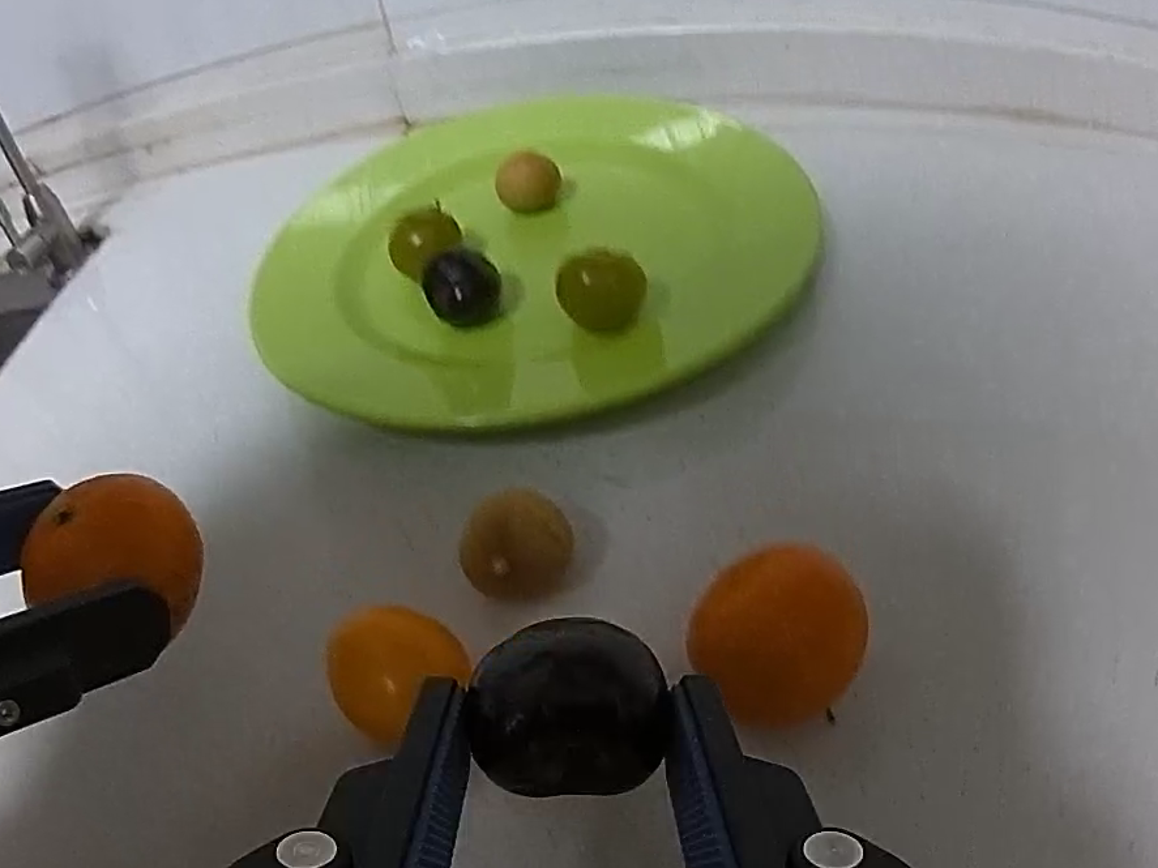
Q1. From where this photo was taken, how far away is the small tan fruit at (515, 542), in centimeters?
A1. 19

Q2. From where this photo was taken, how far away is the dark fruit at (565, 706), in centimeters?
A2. 11

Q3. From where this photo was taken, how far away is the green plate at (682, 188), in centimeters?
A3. 31

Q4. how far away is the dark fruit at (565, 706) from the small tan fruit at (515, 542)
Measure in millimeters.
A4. 88

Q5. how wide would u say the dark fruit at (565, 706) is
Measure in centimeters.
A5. 3

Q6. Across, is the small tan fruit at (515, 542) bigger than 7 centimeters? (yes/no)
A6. No.

